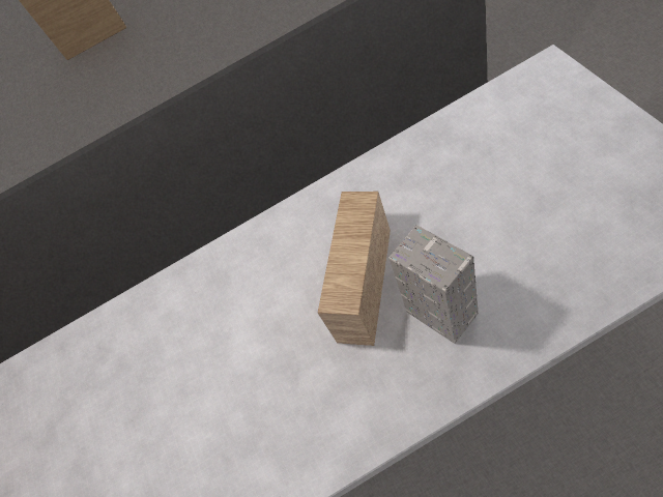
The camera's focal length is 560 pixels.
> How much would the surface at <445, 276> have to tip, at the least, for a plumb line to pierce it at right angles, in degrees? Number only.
0
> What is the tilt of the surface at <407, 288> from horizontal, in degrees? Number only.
90
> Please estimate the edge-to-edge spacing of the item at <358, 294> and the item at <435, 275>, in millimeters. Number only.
46
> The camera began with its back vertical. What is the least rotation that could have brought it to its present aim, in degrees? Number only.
55
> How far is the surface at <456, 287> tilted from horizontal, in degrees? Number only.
89
